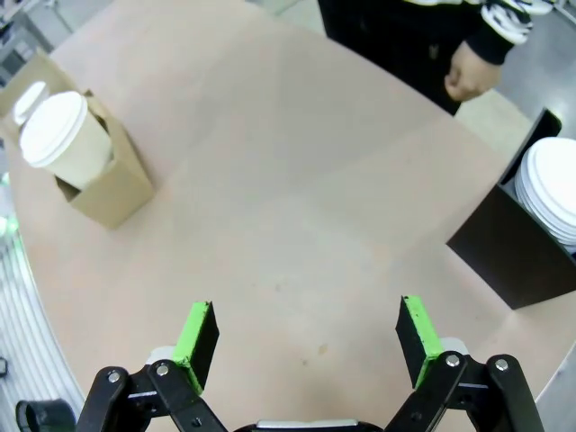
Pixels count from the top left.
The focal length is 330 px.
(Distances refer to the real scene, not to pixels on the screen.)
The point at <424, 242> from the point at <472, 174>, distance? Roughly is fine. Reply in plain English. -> They're about 11 cm apart.
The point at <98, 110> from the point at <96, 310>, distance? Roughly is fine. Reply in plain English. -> They're about 26 cm apart.
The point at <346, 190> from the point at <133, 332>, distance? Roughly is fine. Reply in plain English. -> They're about 30 cm apart.
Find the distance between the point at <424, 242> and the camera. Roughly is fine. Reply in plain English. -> Maybe 33 cm.
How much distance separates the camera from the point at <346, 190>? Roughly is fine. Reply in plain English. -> I'd estimate 36 cm.
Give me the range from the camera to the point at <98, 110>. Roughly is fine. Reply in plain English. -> About 37 cm.
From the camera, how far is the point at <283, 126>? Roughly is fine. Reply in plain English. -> I'd say 41 cm.
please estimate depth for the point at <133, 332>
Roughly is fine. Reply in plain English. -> Close to 35 cm.
